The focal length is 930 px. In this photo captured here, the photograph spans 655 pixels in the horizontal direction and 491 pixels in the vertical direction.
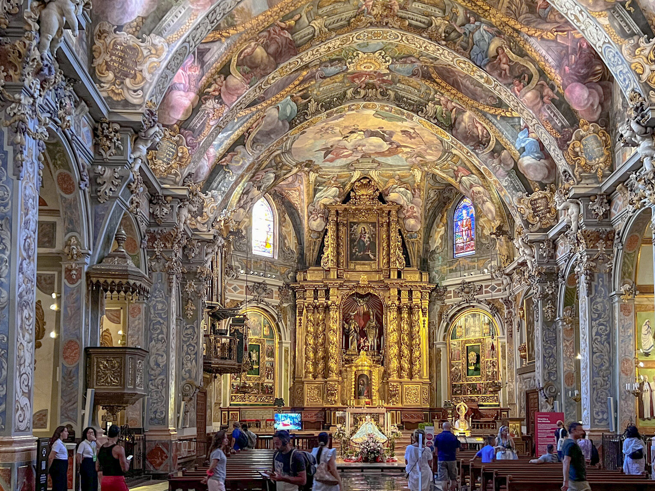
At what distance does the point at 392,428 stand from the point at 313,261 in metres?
11.6

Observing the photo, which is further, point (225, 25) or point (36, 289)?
point (225, 25)

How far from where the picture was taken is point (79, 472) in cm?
1339

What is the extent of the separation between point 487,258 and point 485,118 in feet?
36.2

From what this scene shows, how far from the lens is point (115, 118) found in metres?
16.7

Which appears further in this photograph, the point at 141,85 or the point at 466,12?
the point at 466,12

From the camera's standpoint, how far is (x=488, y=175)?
28.0 m

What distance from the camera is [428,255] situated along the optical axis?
3844cm

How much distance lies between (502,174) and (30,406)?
18.4 meters

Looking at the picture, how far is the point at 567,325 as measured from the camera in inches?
997

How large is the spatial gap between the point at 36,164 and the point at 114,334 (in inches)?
364

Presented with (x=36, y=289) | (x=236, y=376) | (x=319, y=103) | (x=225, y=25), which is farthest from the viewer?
(x=236, y=376)

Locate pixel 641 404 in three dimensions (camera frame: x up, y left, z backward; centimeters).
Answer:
(-382, -754, -2212)

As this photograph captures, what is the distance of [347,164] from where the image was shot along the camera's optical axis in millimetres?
36057

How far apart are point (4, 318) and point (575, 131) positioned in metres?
15.0

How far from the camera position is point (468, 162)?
2936cm

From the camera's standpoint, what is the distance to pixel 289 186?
36.9 metres

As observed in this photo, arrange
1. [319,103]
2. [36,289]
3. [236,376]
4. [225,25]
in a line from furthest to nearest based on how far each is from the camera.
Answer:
[236,376] > [319,103] > [225,25] > [36,289]

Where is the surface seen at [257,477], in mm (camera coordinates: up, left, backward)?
(-3272, 989, -13166)

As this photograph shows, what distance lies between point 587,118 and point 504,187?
5977mm

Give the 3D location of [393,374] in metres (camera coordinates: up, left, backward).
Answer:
(-5.08, -2.59, -36.53)

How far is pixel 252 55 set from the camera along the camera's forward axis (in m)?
22.6
